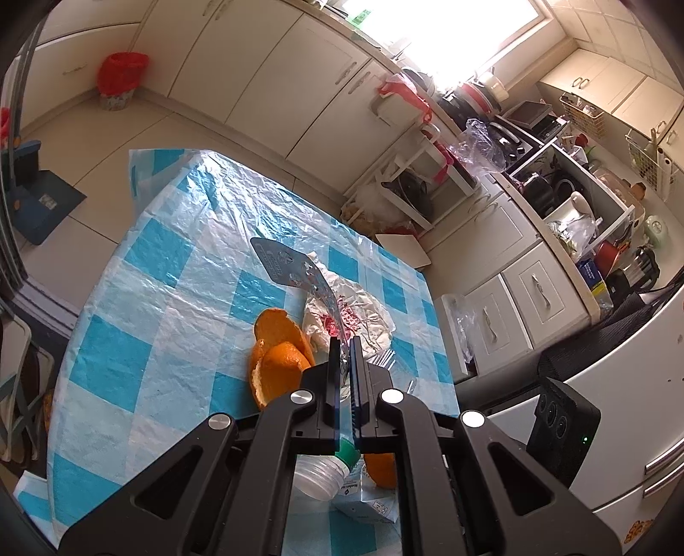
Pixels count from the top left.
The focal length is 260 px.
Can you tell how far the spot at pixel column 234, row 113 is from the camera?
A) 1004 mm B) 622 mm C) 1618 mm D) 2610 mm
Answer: A
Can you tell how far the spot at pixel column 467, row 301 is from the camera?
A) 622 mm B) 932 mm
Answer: B
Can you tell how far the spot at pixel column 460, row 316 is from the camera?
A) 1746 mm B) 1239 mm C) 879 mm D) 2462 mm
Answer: C
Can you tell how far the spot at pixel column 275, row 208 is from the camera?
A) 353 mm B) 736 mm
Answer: A
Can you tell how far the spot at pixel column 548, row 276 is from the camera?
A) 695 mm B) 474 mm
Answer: A
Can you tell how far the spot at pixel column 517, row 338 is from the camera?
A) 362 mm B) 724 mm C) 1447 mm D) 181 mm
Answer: B
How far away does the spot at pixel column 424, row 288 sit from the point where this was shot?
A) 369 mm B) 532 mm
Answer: B
